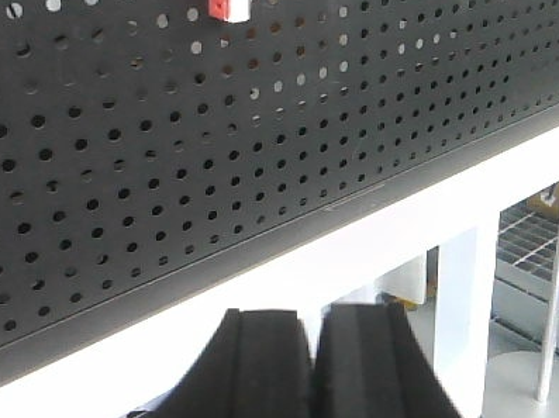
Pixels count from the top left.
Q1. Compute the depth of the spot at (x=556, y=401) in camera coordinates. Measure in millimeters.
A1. Approx. 1381 millimeters.

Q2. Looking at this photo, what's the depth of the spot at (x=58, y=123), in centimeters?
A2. Approx. 31.0 centimeters.

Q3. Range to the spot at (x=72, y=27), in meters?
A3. Approx. 0.297 meters.

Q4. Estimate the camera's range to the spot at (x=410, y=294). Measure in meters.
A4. Approx. 1.633 meters.

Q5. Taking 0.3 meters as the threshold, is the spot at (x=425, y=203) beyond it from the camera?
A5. Yep.

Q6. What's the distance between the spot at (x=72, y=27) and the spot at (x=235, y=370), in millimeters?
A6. Approx. 241 millimeters.

